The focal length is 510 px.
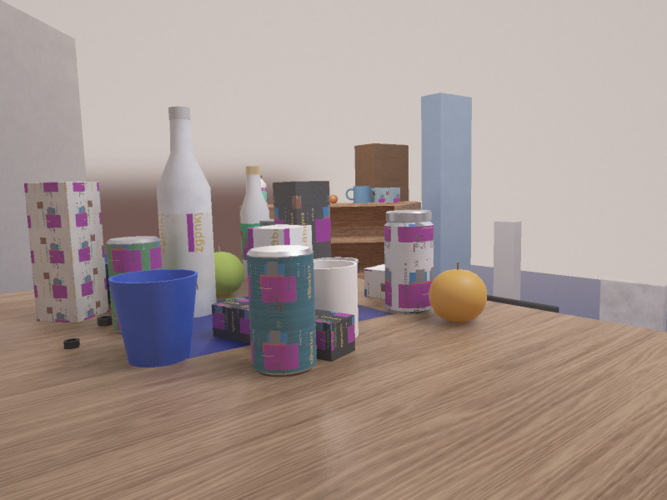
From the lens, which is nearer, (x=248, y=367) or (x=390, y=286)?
(x=248, y=367)

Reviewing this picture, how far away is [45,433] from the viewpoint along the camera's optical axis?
0.389m

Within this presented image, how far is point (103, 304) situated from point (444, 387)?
55.4cm

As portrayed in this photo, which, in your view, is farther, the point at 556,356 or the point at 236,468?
the point at 556,356

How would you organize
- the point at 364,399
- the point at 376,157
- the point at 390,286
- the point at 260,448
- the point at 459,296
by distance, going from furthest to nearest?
the point at 376,157 → the point at 390,286 → the point at 459,296 → the point at 364,399 → the point at 260,448

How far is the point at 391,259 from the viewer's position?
2.371ft

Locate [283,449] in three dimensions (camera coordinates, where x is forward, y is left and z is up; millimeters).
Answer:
(356, 34, -139)

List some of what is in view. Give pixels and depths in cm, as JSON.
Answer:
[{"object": "bottle", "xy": [187, 212], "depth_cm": 72.1}, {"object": "cup", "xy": [155, 314], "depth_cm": 51.7}, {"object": "box", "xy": [67, 250], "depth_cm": 71.6}, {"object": "jar", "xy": [408, 261], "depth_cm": 71.0}]

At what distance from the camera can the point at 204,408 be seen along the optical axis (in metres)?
0.427

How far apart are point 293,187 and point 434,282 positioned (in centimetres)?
29.2

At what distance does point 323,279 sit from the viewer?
1.937ft

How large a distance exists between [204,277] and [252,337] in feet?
0.876

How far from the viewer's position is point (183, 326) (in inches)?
21.27

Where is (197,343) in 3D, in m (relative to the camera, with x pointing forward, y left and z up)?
(0.610, 0.163, -0.112)

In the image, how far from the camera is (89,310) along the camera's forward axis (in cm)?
75.0

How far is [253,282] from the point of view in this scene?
19.28 inches

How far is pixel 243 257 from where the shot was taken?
3.471ft

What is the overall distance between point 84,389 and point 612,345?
0.548 m
